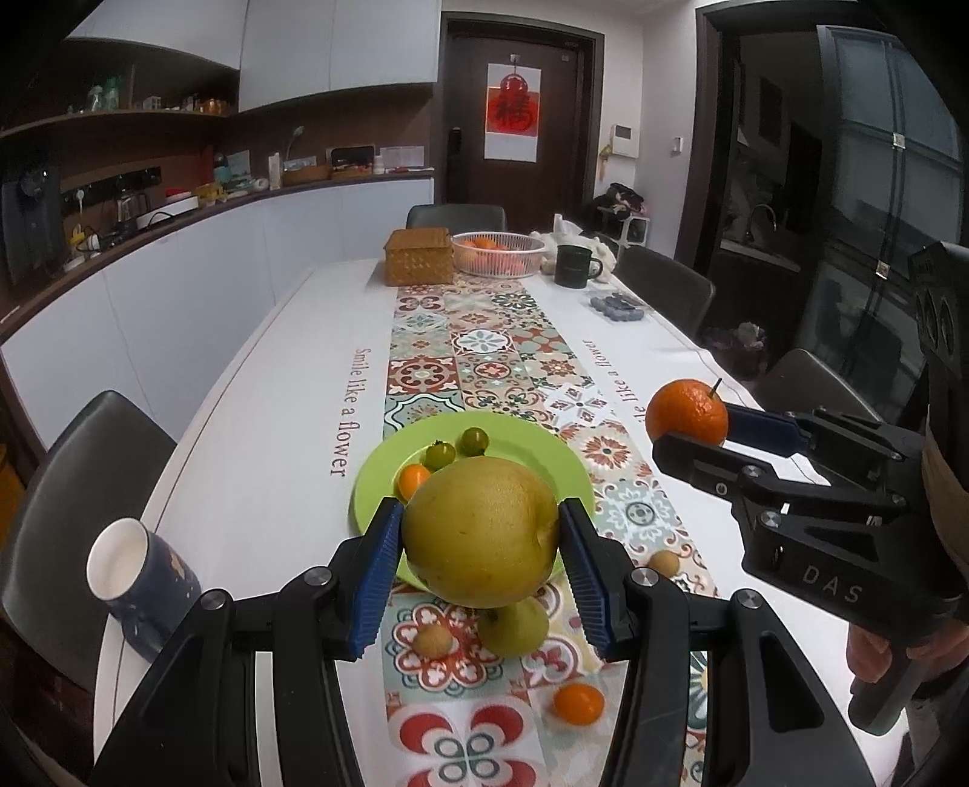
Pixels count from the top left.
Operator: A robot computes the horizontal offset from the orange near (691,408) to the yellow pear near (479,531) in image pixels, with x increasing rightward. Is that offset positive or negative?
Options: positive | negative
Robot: negative
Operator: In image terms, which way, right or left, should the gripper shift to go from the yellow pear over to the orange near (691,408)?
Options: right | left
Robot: right
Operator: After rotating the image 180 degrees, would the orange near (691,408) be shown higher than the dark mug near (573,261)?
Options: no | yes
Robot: yes
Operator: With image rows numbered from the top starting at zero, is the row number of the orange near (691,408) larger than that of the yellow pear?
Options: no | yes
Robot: no
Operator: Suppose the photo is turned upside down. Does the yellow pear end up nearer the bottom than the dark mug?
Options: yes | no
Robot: no
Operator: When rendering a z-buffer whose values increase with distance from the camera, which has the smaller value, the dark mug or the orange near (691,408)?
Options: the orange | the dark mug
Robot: the orange
